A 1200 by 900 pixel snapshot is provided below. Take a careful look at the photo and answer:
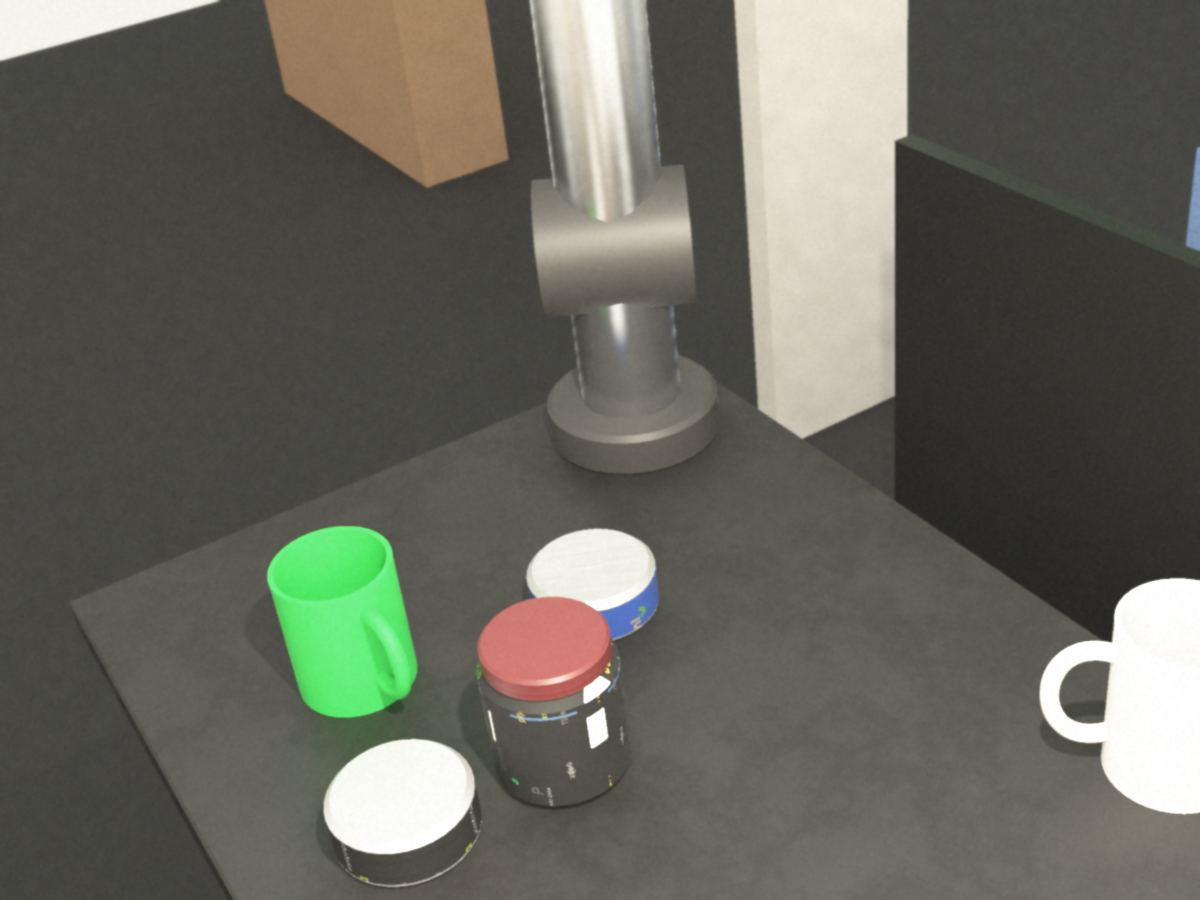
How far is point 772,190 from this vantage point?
2375 millimetres

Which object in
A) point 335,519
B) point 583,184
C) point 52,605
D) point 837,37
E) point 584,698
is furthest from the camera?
point 52,605

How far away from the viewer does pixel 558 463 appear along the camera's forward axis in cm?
118.0

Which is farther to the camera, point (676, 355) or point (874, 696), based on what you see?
point (676, 355)

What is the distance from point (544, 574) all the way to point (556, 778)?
0.578 feet

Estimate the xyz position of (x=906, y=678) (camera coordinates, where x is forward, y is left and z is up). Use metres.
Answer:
(0.945, -0.187, -0.139)

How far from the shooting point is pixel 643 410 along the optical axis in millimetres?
1155

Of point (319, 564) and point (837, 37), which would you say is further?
point (837, 37)

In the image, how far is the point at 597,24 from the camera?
100.2cm

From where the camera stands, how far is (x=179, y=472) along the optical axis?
2780 millimetres

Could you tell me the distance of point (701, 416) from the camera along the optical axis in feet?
3.788

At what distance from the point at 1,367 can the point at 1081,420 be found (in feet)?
8.228

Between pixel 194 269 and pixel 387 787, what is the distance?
2.787 meters

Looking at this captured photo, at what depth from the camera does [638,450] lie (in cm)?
114.0

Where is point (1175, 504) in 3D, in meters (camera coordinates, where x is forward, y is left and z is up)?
(1.224, -0.455, -0.043)

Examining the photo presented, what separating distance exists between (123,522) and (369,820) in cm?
194.8

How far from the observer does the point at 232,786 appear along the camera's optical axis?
0.930m
